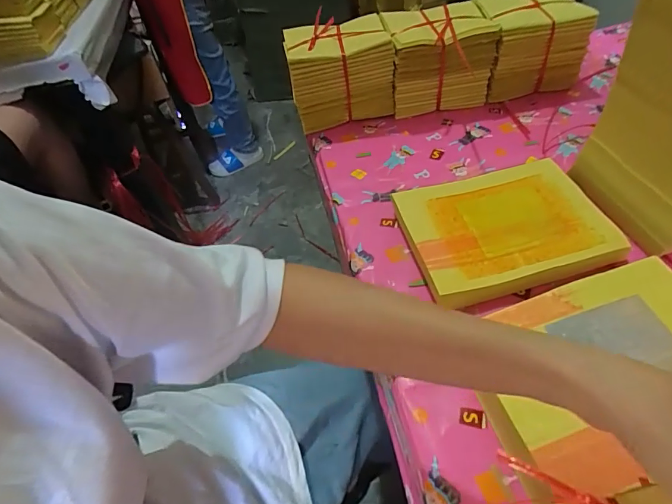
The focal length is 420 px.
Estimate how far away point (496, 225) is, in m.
0.497
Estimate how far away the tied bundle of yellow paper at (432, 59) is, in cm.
69.7
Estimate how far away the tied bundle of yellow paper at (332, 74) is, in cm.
71.7
